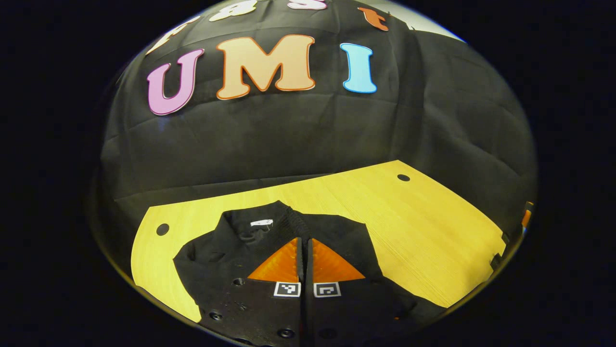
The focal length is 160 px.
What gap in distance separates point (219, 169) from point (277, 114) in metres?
0.32

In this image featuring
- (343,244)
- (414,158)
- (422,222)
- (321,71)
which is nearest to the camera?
(343,244)

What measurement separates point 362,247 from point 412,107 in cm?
61.7

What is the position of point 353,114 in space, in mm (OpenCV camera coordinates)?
(180, -269, 533)

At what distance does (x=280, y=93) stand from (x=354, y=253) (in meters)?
0.54

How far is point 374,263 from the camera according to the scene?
205 mm

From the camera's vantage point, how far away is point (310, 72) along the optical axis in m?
0.41

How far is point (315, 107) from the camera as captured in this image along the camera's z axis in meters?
0.49

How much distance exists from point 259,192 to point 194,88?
0.48 m

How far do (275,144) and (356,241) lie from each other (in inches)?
17.23

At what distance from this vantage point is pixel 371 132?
1.874ft

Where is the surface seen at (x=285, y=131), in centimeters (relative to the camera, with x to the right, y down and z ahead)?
(-8.0, -17.3, 51.3)

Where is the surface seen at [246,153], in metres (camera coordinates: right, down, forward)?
(-0.221, -0.087, 0.516)

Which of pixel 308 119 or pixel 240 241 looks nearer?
pixel 240 241

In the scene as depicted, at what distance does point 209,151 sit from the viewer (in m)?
0.46

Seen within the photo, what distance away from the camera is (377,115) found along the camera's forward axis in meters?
0.53

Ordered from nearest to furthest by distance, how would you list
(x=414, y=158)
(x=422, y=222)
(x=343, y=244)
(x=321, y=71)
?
(x=343, y=244)
(x=422, y=222)
(x=321, y=71)
(x=414, y=158)

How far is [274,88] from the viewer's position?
41.9cm

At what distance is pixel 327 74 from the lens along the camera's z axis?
1.409 ft

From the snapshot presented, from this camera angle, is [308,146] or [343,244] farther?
[308,146]

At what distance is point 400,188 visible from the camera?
45.4cm

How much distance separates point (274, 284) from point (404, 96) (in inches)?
28.18

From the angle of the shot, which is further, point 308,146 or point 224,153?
point 308,146
